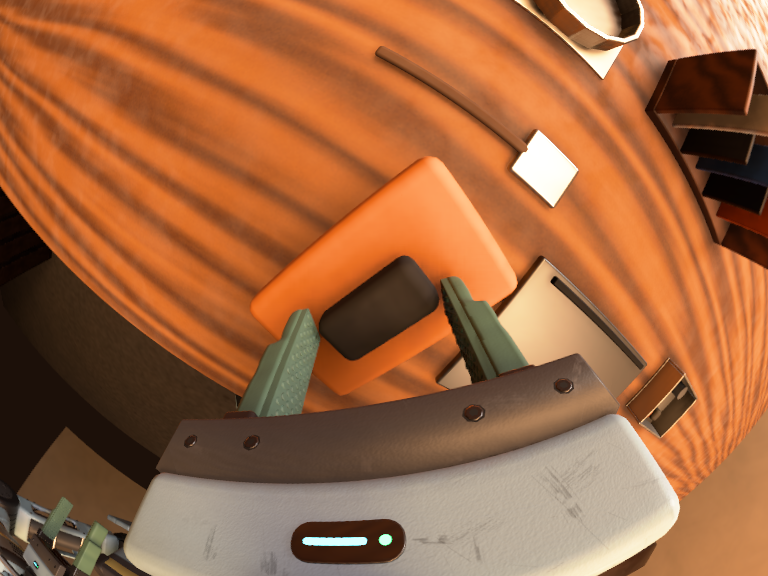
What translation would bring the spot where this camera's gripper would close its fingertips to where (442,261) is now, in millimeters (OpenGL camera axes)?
(33, 25, 3)

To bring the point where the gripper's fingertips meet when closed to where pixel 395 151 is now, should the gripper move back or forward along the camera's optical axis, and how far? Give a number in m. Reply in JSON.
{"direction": "forward", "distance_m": 0.056}

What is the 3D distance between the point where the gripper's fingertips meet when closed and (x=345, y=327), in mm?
19

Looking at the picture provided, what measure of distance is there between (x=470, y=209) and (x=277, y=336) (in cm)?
13.1

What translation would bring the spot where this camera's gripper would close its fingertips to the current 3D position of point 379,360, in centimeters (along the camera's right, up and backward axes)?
(0.1, -3.2, -2.4)

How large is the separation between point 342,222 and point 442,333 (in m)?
0.08

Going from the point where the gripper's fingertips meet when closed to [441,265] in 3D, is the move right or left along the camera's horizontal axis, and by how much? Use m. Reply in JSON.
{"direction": "right", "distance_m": 0.033}

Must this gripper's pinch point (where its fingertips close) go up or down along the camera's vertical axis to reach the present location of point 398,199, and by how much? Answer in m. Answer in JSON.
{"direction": "up", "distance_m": 0.053}

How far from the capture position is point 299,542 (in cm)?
3.5

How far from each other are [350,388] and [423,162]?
142 millimetres

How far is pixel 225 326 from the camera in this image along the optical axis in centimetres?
27.6

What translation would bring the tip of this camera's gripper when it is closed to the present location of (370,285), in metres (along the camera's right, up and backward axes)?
(-0.003, 0.013, 0.014)

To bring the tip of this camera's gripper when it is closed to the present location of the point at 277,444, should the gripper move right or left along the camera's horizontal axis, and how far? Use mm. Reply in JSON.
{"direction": "left", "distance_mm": 20}

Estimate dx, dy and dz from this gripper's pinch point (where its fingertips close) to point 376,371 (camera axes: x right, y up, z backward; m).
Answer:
(-0.001, -0.040, -0.027)

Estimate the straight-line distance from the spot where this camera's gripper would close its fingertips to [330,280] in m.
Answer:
0.03

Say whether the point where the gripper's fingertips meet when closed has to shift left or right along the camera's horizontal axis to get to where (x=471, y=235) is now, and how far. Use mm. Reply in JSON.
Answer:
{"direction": "right", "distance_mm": 47}

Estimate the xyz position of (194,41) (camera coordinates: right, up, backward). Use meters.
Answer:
(-0.167, 0.217, -0.161)

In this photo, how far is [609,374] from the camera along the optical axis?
0.934 ft

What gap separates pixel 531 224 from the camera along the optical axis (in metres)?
0.23

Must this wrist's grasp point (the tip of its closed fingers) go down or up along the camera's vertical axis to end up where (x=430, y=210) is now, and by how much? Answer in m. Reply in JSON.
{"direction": "up", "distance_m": 0.049}
